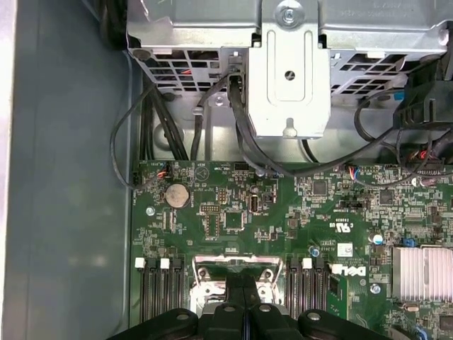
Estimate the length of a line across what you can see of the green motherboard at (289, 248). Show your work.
Real size ≈ 22.7 cm
Edge pixels: (131, 241), (394, 254)
Apparent size = sqrt((394 - 131)^2 + (254 - 241)^2) = 263 px
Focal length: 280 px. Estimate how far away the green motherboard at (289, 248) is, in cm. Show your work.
Depth = focal length * real size / apparent size = 280 * 22.7 / 263 = 24.2 cm
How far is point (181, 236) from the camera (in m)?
0.24
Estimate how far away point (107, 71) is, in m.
0.20
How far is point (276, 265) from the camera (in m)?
0.24
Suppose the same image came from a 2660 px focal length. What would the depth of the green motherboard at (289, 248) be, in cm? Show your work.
Depth = focal length * real size / apparent size = 2660 * 22.7 / 263 = 229.6 cm
